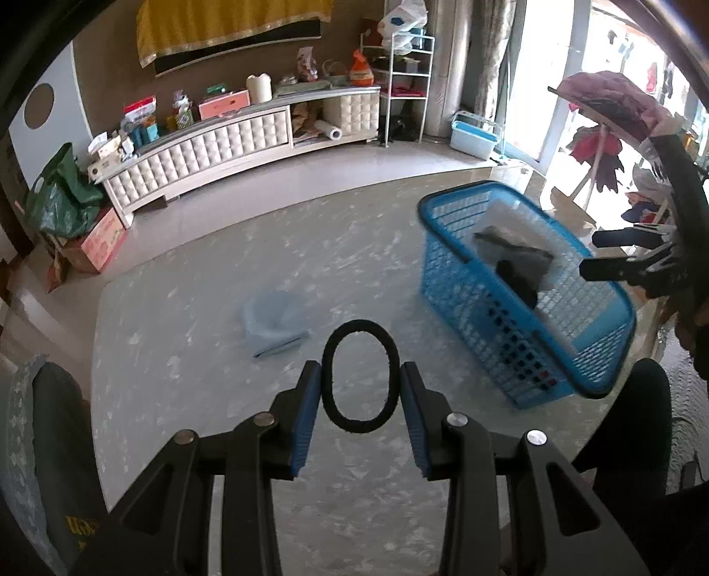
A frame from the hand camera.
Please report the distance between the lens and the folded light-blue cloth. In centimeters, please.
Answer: 31.5 centimeters
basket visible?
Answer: Yes
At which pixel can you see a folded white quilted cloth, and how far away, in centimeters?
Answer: This image doesn't seem to have a folded white quilted cloth in it.
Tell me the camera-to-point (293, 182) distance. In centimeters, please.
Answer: 128.6 centimeters
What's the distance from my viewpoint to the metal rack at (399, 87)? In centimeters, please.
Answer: 139.9 centimeters
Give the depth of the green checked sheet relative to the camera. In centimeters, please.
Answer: I don't see a green checked sheet.
